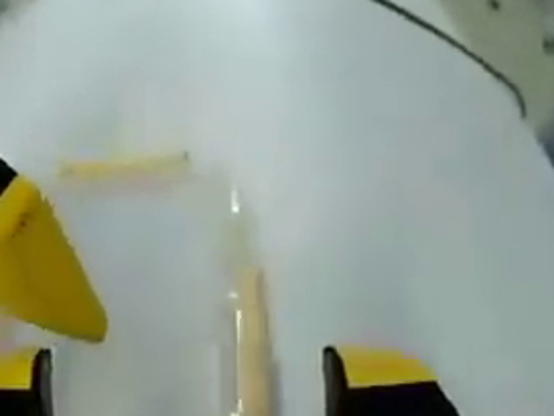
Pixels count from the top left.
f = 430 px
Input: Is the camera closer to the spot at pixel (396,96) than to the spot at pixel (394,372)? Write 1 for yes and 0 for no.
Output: 0
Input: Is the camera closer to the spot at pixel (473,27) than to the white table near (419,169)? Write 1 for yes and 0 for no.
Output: 0
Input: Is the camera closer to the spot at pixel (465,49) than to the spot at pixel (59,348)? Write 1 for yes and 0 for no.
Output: 0
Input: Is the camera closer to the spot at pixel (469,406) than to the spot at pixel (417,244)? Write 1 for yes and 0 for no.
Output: 1
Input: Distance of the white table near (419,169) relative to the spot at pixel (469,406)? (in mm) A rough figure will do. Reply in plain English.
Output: The distance from the spot at pixel (469,406) to the white table near (419,169) is 141 millimetres.
